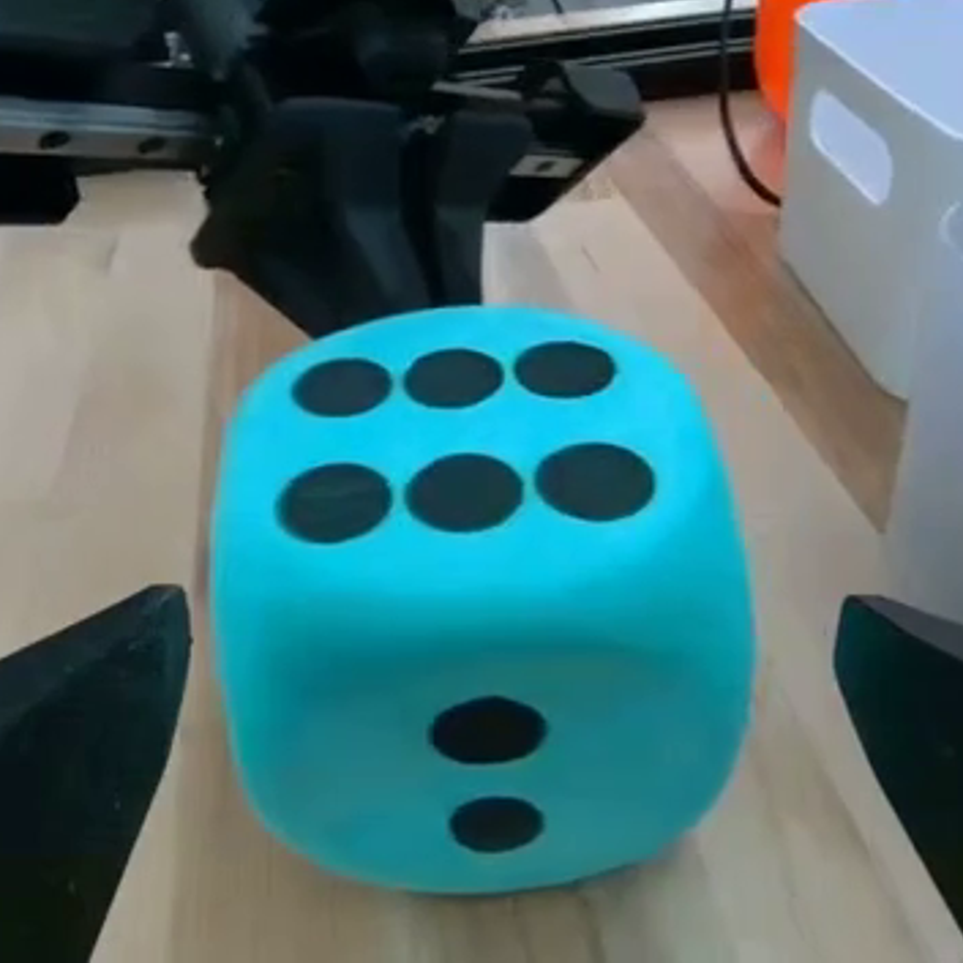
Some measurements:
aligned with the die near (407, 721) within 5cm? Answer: Yep.
